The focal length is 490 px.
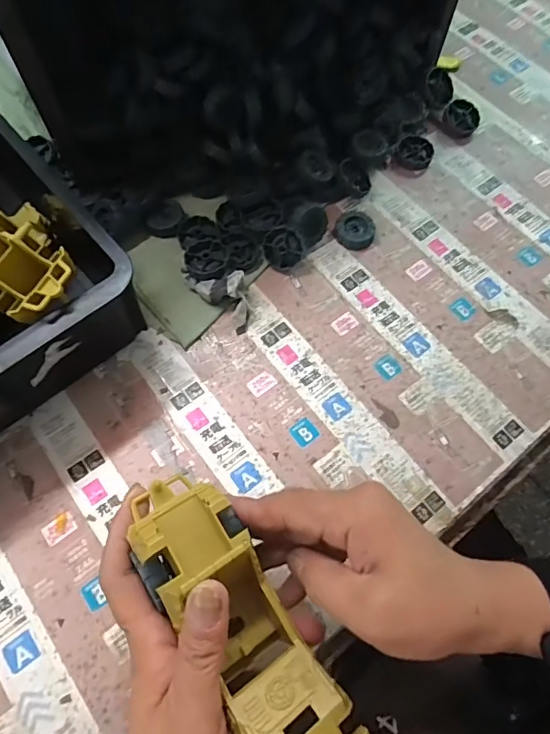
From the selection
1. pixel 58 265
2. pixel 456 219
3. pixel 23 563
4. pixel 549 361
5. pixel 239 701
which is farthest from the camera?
pixel 456 219

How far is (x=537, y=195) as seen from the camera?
0.49 metres

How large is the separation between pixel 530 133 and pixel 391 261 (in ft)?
0.77

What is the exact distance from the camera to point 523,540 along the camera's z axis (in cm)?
103.3

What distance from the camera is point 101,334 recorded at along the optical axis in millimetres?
418

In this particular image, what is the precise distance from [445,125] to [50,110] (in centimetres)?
39.4

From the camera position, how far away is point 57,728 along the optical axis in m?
0.31

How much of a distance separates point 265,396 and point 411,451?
12.9 centimetres

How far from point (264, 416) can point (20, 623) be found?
0.23 metres

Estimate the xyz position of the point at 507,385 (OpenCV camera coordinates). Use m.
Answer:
(0.201, 0.016, 0.420)

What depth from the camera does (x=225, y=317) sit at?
17.19 inches

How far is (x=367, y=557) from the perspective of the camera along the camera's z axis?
0.786 feet

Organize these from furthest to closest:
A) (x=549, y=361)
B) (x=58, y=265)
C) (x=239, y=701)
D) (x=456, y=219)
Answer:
1. (x=456, y=219)
2. (x=549, y=361)
3. (x=58, y=265)
4. (x=239, y=701)

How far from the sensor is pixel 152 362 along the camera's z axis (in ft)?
1.38

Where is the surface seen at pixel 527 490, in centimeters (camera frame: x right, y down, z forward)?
(55.1, 26.9, 106.2)

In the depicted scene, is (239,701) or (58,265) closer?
(239,701)

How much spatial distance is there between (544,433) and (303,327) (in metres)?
0.22

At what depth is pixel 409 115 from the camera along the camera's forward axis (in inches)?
20.00

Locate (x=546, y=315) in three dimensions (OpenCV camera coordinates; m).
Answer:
(0.247, -0.046, 0.441)

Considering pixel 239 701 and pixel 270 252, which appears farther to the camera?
pixel 270 252

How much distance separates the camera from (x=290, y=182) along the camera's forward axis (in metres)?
0.49

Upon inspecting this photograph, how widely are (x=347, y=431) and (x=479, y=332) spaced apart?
0.16 meters

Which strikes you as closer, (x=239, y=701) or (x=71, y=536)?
(x=239, y=701)
